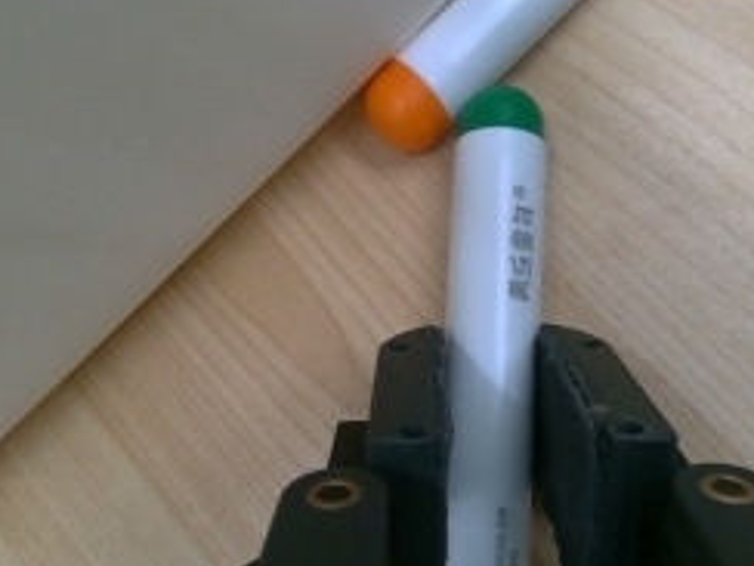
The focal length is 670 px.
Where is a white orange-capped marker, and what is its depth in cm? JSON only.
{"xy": [480, 38], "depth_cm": 11.2}
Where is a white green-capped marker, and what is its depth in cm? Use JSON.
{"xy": [489, 317], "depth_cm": 8.7}
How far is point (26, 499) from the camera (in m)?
0.120
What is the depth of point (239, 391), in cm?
11.8
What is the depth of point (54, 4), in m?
0.066
